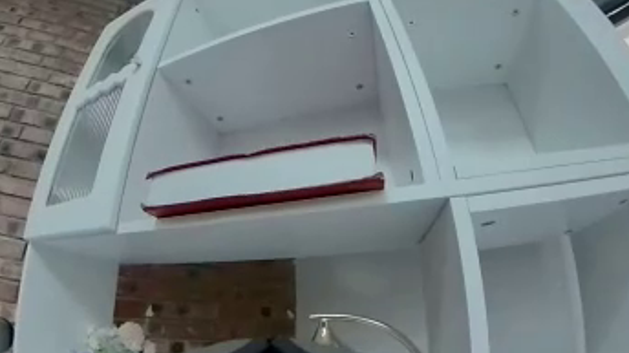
[INFO] the red book - width: 2.2 inches
[INFO] the red book observed depth: 10.9 inches
